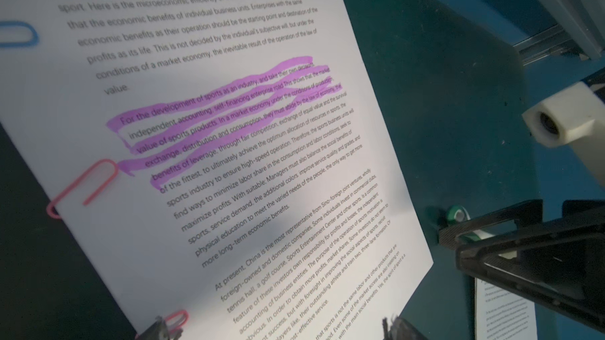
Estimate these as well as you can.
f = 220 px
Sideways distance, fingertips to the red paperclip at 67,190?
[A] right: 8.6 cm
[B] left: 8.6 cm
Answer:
B
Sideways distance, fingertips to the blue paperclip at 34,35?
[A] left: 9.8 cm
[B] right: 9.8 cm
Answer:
A
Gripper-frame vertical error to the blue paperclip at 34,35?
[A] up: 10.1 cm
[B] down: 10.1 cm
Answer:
A
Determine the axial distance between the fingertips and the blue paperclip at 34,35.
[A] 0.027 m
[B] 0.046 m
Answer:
B
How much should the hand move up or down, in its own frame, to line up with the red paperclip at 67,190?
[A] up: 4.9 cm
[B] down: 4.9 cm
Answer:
A
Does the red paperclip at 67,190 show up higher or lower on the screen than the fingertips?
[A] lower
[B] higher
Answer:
B
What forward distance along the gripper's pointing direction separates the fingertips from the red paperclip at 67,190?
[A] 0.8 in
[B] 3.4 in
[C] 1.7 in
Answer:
A
